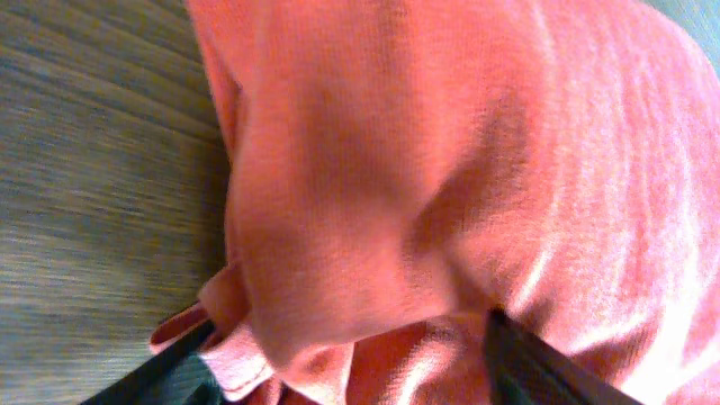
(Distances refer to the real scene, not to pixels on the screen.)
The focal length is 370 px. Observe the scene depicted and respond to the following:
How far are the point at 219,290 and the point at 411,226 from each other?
0.048m

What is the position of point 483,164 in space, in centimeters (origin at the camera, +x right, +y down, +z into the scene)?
(3.0, -0.9, 8.9)

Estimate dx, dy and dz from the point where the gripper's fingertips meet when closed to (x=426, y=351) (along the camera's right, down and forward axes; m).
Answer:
(0.018, 0.006, 0.001)

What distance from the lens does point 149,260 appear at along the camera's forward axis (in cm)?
9.2

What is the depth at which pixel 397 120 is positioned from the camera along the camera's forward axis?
0.283ft

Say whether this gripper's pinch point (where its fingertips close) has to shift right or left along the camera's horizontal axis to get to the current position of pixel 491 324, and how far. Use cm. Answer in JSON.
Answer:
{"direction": "right", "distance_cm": 3.4}

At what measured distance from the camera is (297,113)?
86mm

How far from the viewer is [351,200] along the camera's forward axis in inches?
3.39

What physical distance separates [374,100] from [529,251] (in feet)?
0.174

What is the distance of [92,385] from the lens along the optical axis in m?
0.090

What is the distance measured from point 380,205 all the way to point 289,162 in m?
0.024

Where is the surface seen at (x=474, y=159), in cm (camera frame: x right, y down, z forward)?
(2.8, -1.1, 8.9)

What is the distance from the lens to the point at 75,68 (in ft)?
0.254

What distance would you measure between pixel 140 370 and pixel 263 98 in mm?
61

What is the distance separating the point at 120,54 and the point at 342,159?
55 mm

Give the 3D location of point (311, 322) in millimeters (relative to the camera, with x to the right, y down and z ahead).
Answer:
(-12, 27, 84)

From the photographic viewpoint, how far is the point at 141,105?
8.5 cm

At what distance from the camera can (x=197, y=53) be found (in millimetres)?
89

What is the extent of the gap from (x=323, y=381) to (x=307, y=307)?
23mm

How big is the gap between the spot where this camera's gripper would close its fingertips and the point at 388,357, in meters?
0.011

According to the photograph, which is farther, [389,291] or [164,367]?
[389,291]

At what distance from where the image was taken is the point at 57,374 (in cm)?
8.6

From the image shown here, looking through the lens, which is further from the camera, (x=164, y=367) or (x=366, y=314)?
(x=366, y=314)
